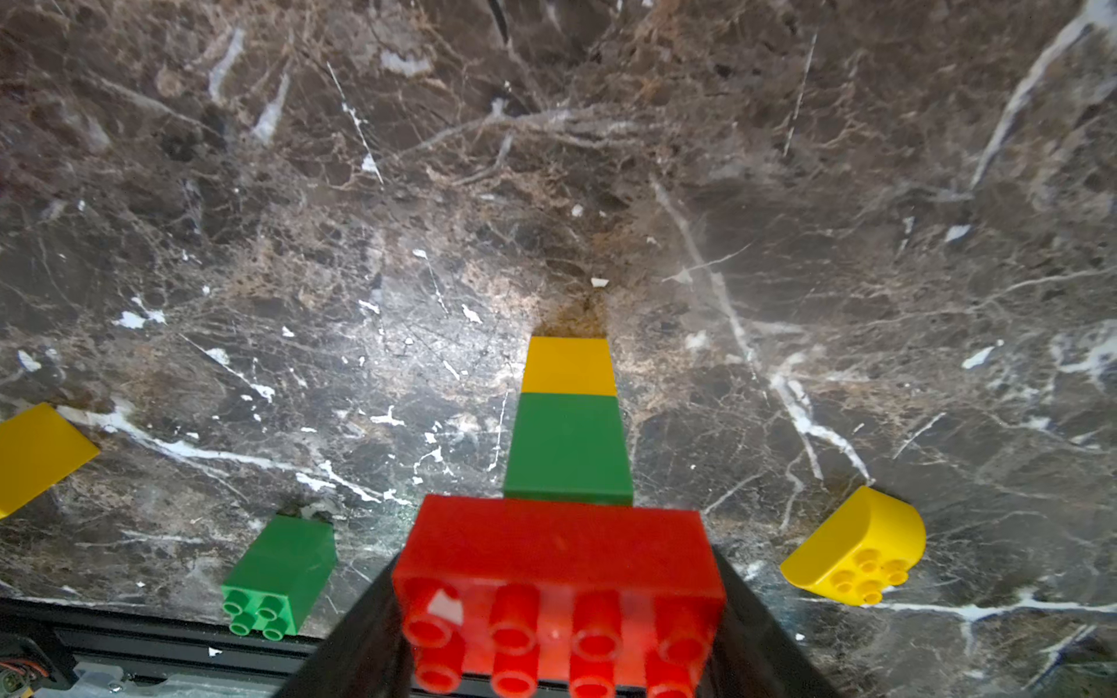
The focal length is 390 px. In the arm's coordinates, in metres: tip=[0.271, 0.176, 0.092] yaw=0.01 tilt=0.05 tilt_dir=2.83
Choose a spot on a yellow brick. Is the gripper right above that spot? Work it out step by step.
Yellow brick: at (568, 367)
Where the gripper would land: (559, 570)
Gap right in the image: about 0.000 m
Gap up in the image: about 0.020 m
Image right, in the arm's axes = (cos(yaw), sin(yaw)) = (cos(0.01), sin(0.01)) = (1.000, 0.010)
Image up, in the arm's axes = (-sin(yaw), cos(yaw)) = (-0.010, 1.000)
Move = gap right * image right + gap up * image up = 0.000 * (1.000, 0.010) + 0.020 * (-0.010, 1.000) = (0.000, 0.020) m
New position = tip + move = (0.271, 0.176) + (0.000, 0.020) = (0.271, 0.196) m
Length of the move = sqrt(0.000^2 + 0.020^2) = 0.02000 m
Lined up (within 0.02 m)? 0.02000 >= 0.02, so no
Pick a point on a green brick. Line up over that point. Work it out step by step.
Green brick: at (568, 454)
Where the gripper would land: (559, 570)
Gap right in the image: about 0.001 m
Gap up in the image: about 0.018 m
Image right, in the arm's axes = (cos(yaw), sin(yaw)) = (cos(0.01), sin(0.01)) = (1.000, 0.010)
Image up, in the arm's axes = (-sin(yaw), cos(yaw)) = (-0.010, 1.000)
Move = gap right * image right + gap up * image up = 0.001 * (1.000, 0.010) + 0.018 * (-0.010, 1.000) = (0.001, 0.018) m
New position = tip + move = (0.271, 0.176) + (0.001, 0.018) = (0.272, 0.194) m
Length of the move = sqrt(0.001^2 + 0.018^2) = 0.018 m
Lined up to begin with (within 0.02 m)? 0.018 < 0.02, so yes
